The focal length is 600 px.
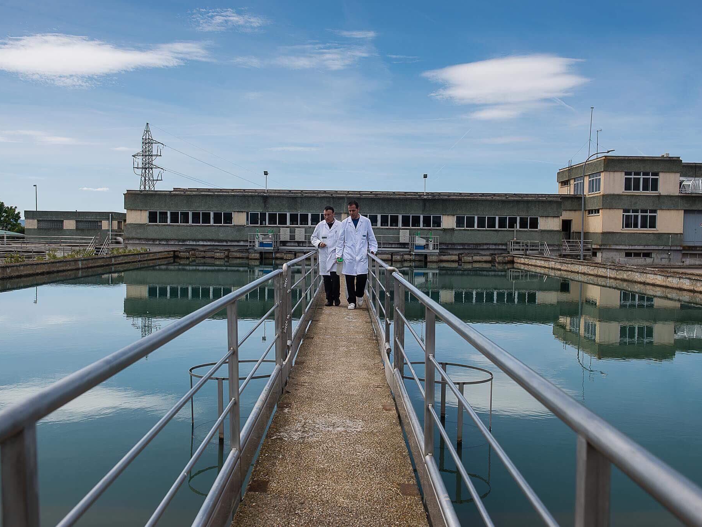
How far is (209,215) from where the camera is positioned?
43187mm

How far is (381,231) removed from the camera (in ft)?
139

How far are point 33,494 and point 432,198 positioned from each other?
42.3 metres

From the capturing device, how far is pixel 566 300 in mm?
20202

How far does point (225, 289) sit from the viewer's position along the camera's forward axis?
71.2ft

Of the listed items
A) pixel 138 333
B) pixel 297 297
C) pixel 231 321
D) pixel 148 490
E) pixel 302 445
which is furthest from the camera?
pixel 297 297

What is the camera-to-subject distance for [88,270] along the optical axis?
28034 millimetres

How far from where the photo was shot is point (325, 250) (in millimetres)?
11190

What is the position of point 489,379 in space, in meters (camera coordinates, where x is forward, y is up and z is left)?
(6.75, -1.30, -1.55)

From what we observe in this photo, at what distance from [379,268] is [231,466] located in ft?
18.9

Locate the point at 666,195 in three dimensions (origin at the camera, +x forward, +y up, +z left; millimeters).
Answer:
(41433, 4631, -21605)

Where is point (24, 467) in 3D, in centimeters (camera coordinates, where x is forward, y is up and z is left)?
(139, -47, 76)

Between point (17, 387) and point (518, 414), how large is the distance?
6943mm

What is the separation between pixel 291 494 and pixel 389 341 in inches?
136

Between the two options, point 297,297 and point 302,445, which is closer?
point 302,445

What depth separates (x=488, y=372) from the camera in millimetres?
7311

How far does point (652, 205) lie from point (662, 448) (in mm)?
39005

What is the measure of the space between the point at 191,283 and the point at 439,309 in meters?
21.2

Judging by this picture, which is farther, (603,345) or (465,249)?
(465,249)

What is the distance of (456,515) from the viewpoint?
9.60 ft

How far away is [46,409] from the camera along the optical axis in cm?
147

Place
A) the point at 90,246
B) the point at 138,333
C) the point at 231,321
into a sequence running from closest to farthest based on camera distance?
the point at 231,321 < the point at 138,333 < the point at 90,246

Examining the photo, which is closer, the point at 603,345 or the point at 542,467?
the point at 542,467
